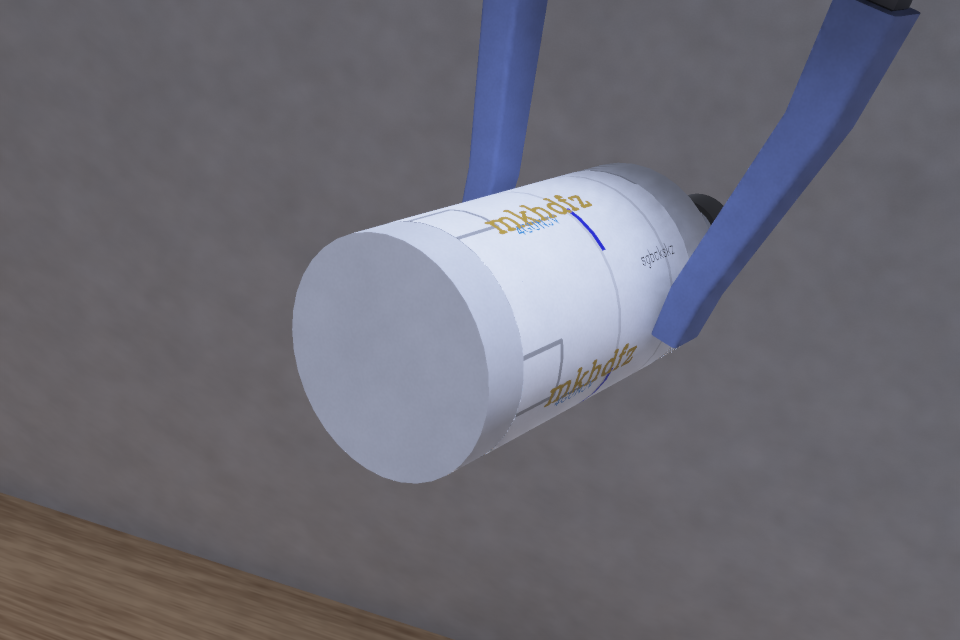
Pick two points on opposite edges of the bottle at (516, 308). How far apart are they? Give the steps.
Physical size ≈ 6.5 cm
Endpoints: (484, 197), (548, 419)
Size in the image = sqrt((548 - 484)^2 + (419 - 197)^2) = 231 px
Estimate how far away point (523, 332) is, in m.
0.305
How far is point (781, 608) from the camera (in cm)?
97.6
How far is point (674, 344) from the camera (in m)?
0.355
